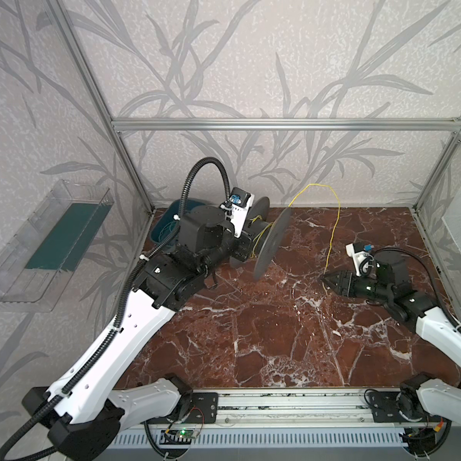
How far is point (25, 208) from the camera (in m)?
0.66
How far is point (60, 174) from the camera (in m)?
0.77
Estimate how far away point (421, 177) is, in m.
1.17
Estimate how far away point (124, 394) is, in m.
0.51
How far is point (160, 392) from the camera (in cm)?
59.3
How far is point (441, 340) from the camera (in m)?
0.53
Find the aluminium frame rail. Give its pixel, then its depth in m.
(119, 126), 0.959 m
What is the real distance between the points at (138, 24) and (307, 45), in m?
0.47
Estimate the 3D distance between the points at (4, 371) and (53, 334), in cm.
14.0
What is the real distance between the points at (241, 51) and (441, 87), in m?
0.63
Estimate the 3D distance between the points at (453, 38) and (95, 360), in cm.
111.9
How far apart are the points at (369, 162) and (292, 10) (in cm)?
59.1
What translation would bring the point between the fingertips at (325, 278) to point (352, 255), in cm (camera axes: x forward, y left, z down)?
-5.6, -6.0, -7.0
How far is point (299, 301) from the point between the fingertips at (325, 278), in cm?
19.9
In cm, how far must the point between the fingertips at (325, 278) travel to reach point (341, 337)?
22.1
